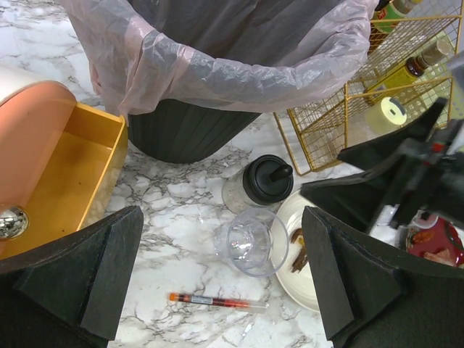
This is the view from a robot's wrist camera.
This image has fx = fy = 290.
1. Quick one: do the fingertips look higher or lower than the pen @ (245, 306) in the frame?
Higher
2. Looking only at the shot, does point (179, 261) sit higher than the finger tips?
No
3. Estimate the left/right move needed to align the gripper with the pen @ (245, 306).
Right by 2.3 centimetres
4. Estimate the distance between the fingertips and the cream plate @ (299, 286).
34.8 centimetres
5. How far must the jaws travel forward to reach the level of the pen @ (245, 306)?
3.8 centimetres
